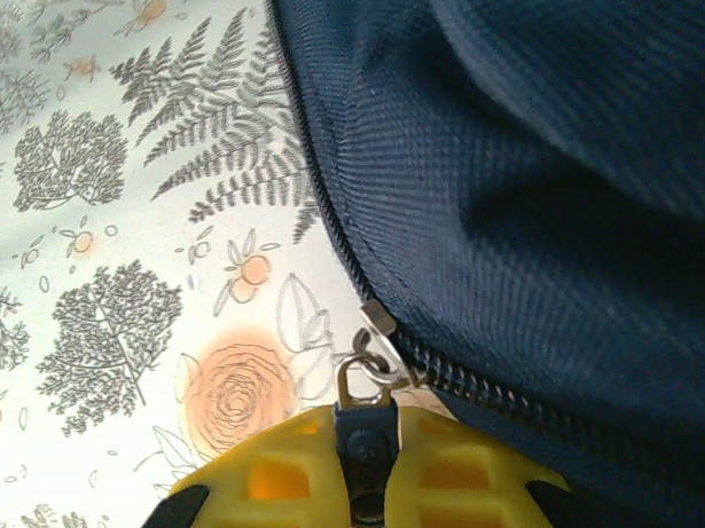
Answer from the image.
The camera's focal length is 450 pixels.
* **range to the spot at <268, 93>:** 7.0 inches.
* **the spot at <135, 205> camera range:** 7.1 inches.
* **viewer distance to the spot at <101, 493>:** 5.7 inches.
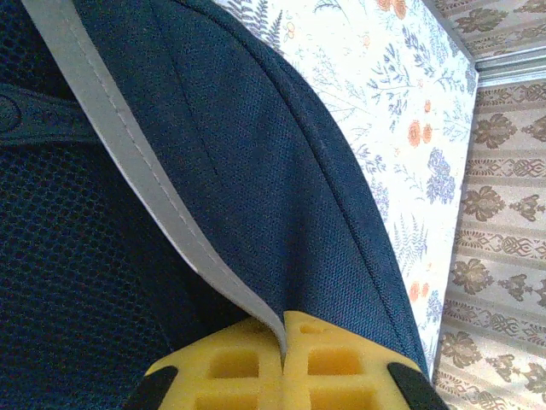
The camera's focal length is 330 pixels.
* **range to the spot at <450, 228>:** 23.0 inches.
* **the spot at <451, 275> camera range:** 25.8 inches.
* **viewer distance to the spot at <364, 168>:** 15.2 inches.
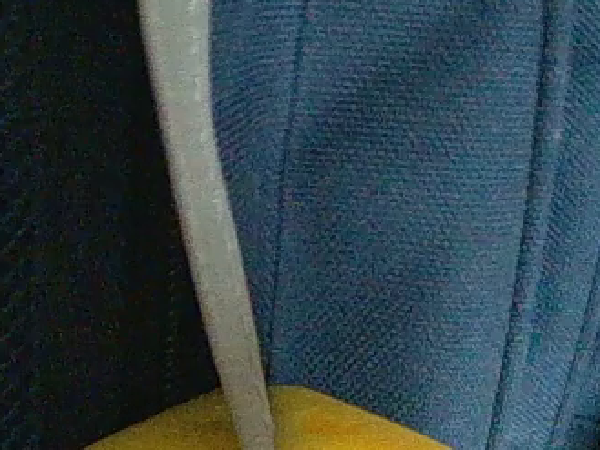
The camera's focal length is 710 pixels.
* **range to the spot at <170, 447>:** 3.0 inches.
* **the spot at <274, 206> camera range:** 3.4 inches.
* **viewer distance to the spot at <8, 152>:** 2.8 inches.
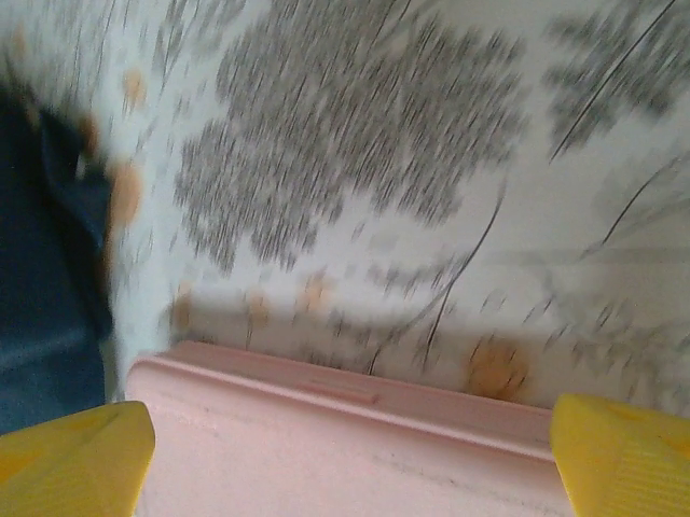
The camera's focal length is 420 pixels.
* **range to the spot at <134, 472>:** 3.4 inches.
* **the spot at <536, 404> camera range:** 4.7 inches.
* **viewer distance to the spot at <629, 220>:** 4.1 inches.
